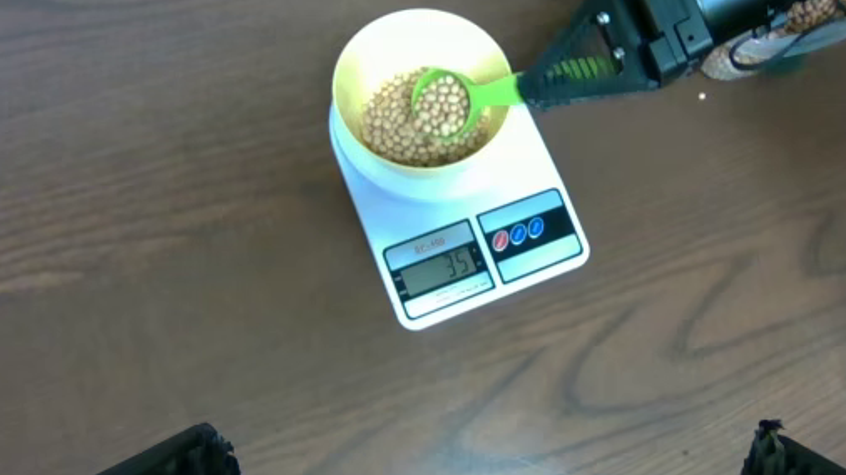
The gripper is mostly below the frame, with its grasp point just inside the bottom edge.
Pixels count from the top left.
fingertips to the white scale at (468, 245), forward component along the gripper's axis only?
Roughly 11.6 inches

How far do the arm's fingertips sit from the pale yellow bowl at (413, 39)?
Roughly 13.8 inches

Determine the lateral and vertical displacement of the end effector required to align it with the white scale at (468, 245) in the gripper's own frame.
Left by 0.7 inches / down by 3.3 inches

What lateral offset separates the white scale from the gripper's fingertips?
Left by 0.7 inches

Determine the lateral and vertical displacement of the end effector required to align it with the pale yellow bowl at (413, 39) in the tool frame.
Left by 2.2 inches / up by 2.1 inches

